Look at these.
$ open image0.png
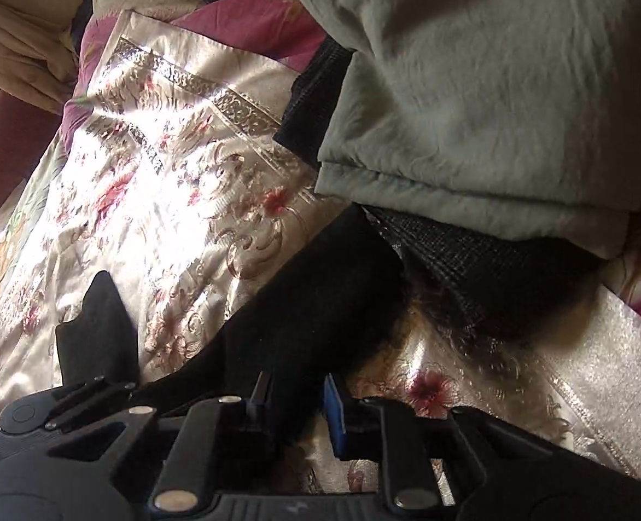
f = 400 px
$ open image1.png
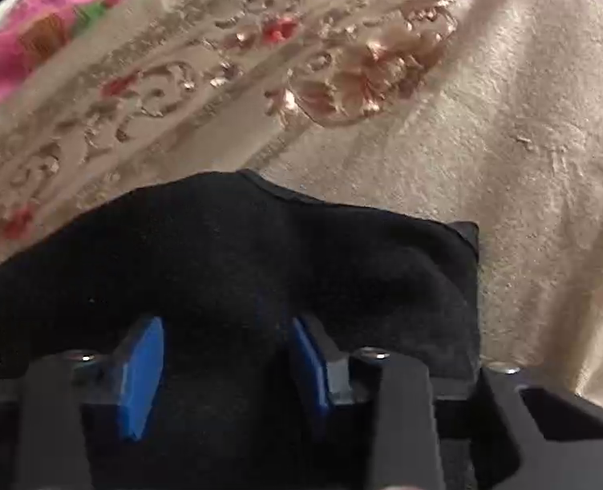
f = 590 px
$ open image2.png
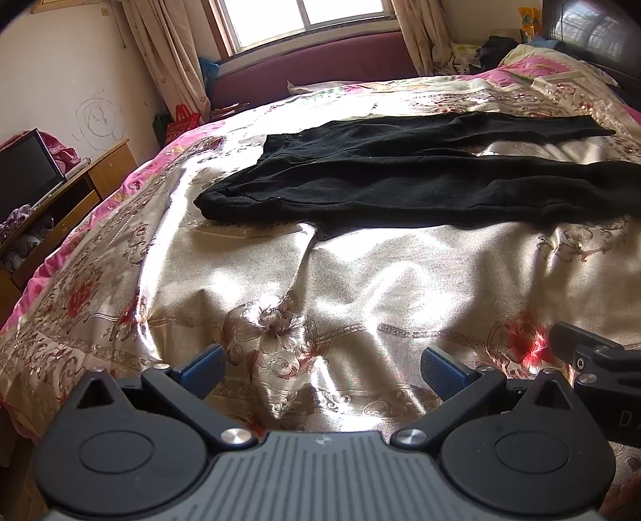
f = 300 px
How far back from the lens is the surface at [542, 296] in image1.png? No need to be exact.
The surface at [542, 296] in image1.png has a depth from the camera of 176 mm.
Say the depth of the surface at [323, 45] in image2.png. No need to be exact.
As far as I can tell, the surface at [323, 45] in image2.png is 1698 mm from the camera.
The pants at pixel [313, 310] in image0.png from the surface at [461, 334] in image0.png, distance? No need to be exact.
Straight-line distance, the pants at pixel [313, 310] in image0.png to the surface at [461, 334] in image0.png: 76 mm.
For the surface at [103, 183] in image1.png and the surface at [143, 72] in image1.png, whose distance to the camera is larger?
Of the surface at [103, 183] in image1.png and the surface at [143, 72] in image1.png, the one farther from the camera is the surface at [143, 72] in image1.png.
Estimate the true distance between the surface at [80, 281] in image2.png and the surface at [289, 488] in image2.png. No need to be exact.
The segment joining the surface at [80, 281] in image2.png and the surface at [289, 488] in image2.png has a length of 627 mm.
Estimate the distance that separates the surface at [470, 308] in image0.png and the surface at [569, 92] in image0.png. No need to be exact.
Going straight from the surface at [470, 308] in image0.png to the surface at [569, 92] in image0.png covers 90 mm.
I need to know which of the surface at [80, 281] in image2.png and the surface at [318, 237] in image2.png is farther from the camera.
Looking at the surface at [80, 281] in image2.png and the surface at [318, 237] in image2.png, the one further back is the surface at [80, 281] in image2.png.
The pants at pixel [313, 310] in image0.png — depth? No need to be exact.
The camera sees the pants at pixel [313, 310] in image0.png at a depth of 209 mm.
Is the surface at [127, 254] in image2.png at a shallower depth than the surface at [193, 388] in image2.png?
no
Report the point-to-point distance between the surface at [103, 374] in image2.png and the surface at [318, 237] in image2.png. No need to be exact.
From the surface at [103, 374] in image2.png to the surface at [318, 237] in image2.png it is 256 mm.
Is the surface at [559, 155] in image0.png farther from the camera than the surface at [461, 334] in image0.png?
no
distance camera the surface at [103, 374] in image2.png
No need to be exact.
The surface at [103, 374] in image2.png sits 72 mm from the camera.
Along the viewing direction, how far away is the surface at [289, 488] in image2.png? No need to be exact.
Looking through the camera, the surface at [289, 488] in image2.png is about 45 mm away.
